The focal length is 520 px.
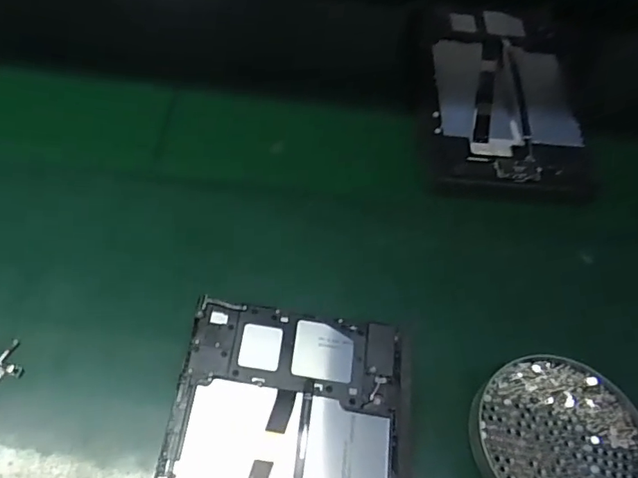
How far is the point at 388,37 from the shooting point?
23.10 inches

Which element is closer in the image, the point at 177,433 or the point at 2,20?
the point at 177,433

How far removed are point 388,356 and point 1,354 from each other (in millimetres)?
278

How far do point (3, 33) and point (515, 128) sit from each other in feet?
1.959

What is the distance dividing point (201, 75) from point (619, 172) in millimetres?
524

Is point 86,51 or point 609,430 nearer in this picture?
point 609,430

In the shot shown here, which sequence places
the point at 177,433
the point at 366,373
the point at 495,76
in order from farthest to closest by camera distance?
the point at 495,76, the point at 366,373, the point at 177,433

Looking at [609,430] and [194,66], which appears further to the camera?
[194,66]

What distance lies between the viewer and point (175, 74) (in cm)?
66.9

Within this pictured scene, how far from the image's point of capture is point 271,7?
647 millimetres

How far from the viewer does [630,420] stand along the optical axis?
373 mm

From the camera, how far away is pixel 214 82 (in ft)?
2.166

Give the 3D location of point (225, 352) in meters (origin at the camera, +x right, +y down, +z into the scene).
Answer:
(-0.067, 0.080, 0.359)

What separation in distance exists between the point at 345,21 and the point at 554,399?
45.6cm

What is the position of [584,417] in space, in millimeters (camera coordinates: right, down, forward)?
(182, 124, 376)

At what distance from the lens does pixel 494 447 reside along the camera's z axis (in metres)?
0.356

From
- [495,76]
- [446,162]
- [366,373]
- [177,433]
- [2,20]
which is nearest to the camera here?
[177,433]

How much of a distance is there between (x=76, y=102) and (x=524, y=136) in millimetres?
425

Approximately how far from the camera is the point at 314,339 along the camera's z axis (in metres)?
0.374

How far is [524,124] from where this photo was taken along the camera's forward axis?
50.8 centimetres

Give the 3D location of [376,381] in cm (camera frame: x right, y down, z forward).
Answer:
(3.8, 9.8, 36.0)

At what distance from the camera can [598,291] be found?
690 millimetres

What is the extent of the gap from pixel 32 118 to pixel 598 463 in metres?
0.542
